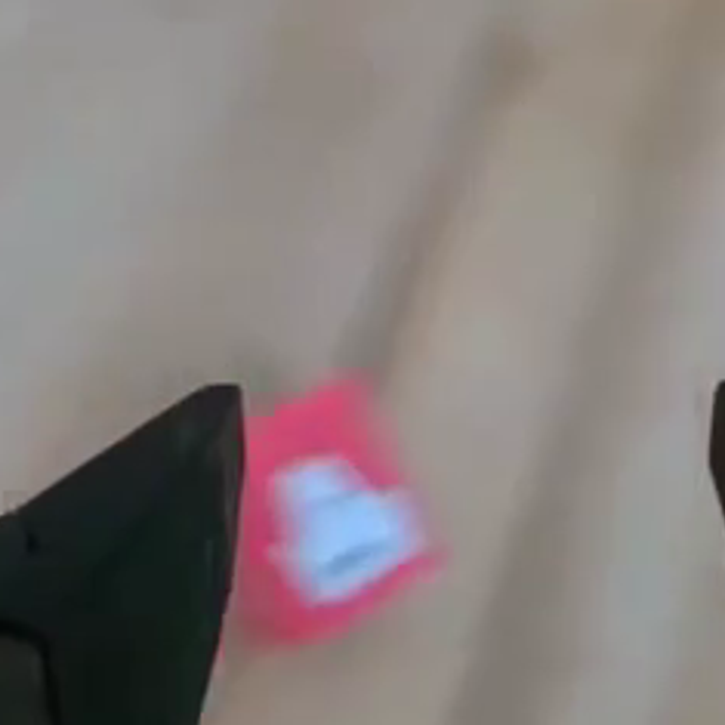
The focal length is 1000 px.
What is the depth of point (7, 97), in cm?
21.1
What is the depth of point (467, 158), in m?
0.247
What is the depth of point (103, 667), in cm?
6.7
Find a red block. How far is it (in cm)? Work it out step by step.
Position in the image: (325, 541)
Edges: (256, 414), (353, 624)
Apparent span = √((353 - 256)² + (624 - 414)²) = 231 px
Actual span ≈ 4.1 cm
Depth = focal length · actual span / apparent span = 1000 · 4.1 / 231 = 17.7 cm
